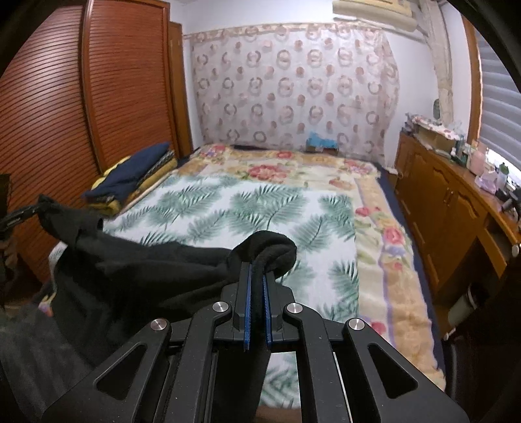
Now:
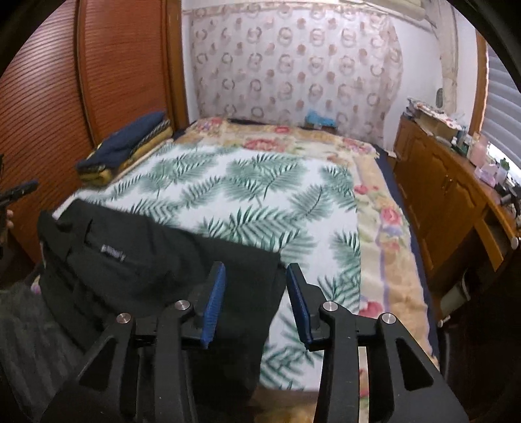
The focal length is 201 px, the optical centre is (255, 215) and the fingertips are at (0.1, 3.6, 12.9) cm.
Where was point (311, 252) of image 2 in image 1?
[311, 283]
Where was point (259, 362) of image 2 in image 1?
[262, 383]
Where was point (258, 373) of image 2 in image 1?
[259, 394]
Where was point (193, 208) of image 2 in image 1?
[200, 242]
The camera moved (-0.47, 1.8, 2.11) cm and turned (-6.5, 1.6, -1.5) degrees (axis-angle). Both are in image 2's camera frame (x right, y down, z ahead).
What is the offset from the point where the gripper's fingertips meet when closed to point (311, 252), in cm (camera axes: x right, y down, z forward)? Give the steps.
Same point in image 1: (311, 283)
Lens distortion: small
Corrected for the turn = (311, 283) rotated by (6.5, -1.6, 1.5) degrees = (302, 259)
Parallax in x = 302 - 311 = -9 px, too small to triangulate
Depth ≈ 26.0 cm
Right of the camera ≈ 7.6 cm
Down from the camera ≈ 5.0 cm
From the fingertips = (right, down, depth) - fingertips = (7.6, 5.0, 26.0) - (0.1, 3.6, 12.9) = (7.5, 1.4, 13.1) cm
Between the fingers? no
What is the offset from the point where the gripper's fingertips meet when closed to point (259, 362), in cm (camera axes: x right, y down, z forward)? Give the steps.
Same point in image 1: (262, 383)
Lens distortion: too large to triangulate
Depth ≈ 15.2 cm
Right of the camera ≈ 0.4 cm
Down from the camera ≈ 13.9 cm
From the fingertips = (right, down, depth) - fingertips = (0.4, 13.9, 15.2) - (0.1, 3.6, 12.9) = (0.3, 10.3, 2.3) cm
Between the fingers? no
